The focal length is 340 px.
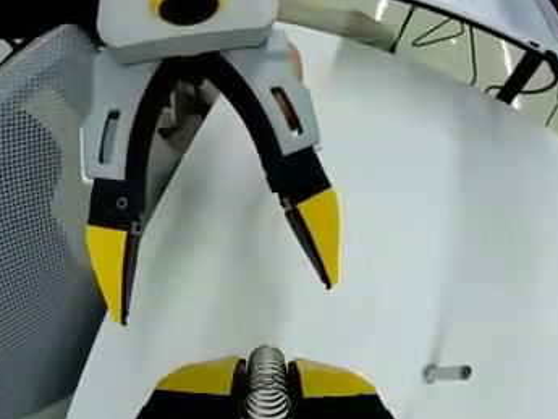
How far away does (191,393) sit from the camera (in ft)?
0.265

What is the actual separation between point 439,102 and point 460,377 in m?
0.331

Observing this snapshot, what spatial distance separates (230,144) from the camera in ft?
1.107

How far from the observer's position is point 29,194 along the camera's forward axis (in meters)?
0.204

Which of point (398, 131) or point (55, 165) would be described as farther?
point (398, 131)

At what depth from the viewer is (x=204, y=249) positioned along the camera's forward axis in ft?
0.946

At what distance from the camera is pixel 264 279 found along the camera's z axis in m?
0.282

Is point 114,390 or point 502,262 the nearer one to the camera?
point 114,390

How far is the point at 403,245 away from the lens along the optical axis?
30.5 centimetres

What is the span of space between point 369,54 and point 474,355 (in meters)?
0.386

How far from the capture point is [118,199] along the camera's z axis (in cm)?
14.4

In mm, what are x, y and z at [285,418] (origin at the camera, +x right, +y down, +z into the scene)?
(3, 65, 93)

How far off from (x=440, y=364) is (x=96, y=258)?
281 millimetres

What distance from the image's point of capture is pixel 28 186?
0.661 ft

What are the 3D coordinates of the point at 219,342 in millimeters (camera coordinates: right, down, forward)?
(-47, 106, 256)

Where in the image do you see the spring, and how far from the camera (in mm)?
(266, 387), 101 mm

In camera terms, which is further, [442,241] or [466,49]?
[466,49]

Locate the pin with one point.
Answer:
(448, 372)

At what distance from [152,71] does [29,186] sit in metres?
0.144
